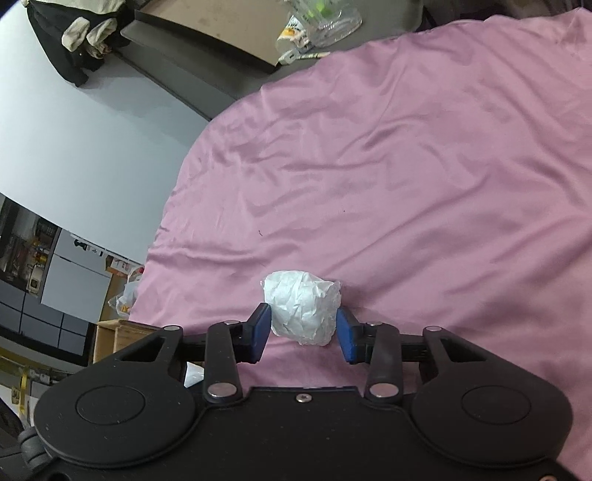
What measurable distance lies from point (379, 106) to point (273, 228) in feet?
0.489

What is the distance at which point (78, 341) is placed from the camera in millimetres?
2099

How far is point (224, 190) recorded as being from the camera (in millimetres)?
349

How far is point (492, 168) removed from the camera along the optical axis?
138mm

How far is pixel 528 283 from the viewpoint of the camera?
106mm

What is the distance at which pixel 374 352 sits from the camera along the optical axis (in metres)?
0.077

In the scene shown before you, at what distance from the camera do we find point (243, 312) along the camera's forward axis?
0.770 ft

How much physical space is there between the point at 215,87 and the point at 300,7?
0.878 feet

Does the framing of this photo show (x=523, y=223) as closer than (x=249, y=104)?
Yes

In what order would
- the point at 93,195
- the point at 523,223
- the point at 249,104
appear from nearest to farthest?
the point at 523,223 < the point at 249,104 < the point at 93,195

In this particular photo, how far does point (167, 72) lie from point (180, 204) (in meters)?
1.128

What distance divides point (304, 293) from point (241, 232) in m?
0.170

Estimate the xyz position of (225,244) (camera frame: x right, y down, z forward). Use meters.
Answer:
(-0.087, 0.000, 0.300)

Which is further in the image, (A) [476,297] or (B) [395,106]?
(B) [395,106]

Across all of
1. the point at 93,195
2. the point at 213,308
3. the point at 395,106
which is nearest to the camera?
the point at 395,106

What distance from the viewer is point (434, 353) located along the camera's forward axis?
0.072 metres

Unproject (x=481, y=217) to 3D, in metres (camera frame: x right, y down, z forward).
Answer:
(0.102, -0.015, 0.135)

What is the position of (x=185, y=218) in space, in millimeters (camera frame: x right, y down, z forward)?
(-189, -41, 410)

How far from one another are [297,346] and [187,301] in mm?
191

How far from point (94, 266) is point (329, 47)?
2494mm

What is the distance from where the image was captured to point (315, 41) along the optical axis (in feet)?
1.422

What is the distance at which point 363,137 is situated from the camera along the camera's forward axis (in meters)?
0.224

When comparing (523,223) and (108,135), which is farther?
(108,135)
